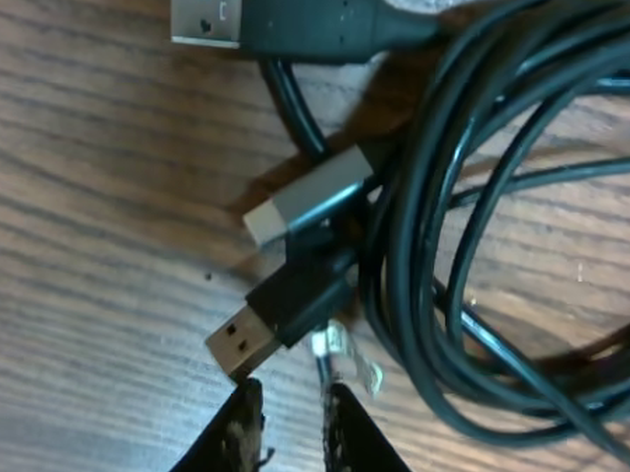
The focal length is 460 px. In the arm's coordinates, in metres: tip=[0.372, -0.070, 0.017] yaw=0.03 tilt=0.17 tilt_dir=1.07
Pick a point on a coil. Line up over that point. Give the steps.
Coil: at (522, 200)
Spot straight below the gripper: (287, 341)
Error right in the image ≈ 0.058 m
Error up in the image ≈ 0.037 m
Image right, in the arm's axes = (cos(yaw), sin(yaw)) = (cos(0.03), sin(0.03)) = (1.000, 0.030)
Image up, in the arm's axes = (-sin(yaw), cos(yaw)) = (-0.030, 1.000)
Move = error right · image right + error up · image up = 0.058 · (1.000, 0.030) + 0.037 · (-0.030, 1.000) = (0.057, 0.039) m
Goal = tip + move = (0.372, -0.070) + (0.057, 0.039) = (0.429, -0.031) m
Distance to move = √(0.057² + 0.039²) = 0.069 m
Lined up to begin with (within 0.02 m)? 0.069 ≥ 0.02, so no
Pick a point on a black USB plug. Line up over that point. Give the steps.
Black USB plug: at (245, 339)
Spot straight below the gripper: (287, 341)
Error right in the image ≈ -0.010 m
Error up in the image ≈ 0.010 m
Image right, in the arm's axes = (cos(yaw), sin(yaw)) = (cos(0.03), sin(0.03)) = (1.000, 0.030)
Image up, in the arm's axes = (-sin(yaw), cos(yaw)) = (-0.030, 1.000)
Move = error right · image right + error up · image up = -0.010 · (1.000, 0.030) + 0.010 · (-0.030, 1.000) = (-0.010, 0.010) m
Goal = tip + move = (0.372, -0.070) + (-0.010, 0.010) = (0.362, -0.060) m
Distance to move = √((-0.010)² + 0.010²) = 0.014 m
Lined up to begin with (within 0.02 m)? 0.014 < 0.02, so yes
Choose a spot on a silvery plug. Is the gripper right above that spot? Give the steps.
Silvery plug: at (305, 200)
Spot straight below the gripper: (287, 341)
Error right in the image ≈ 0.003 m
Error up in the image ≈ 0.040 m
Image right, in the arm's axes = (cos(yaw), sin(yaw)) = (cos(0.03), sin(0.03)) = (1.000, 0.030)
Image up, in the arm's axes = (-sin(yaw), cos(yaw)) = (-0.030, 1.000)
Move = error right · image right + error up · image up = 0.003 · (1.000, 0.030) + 0.040 · (-0.030, 1.000) = (0.002, 0.040) m
Goal = tip + move = (0.372, -0.070) + (0.002, 0.040) = (0.374, -0.030) m
Distance to move = √(0.002² + 0.040²) = 0.040 m
Lined up (within 0.02 m)? 0.040 ≥ 0.02, so no
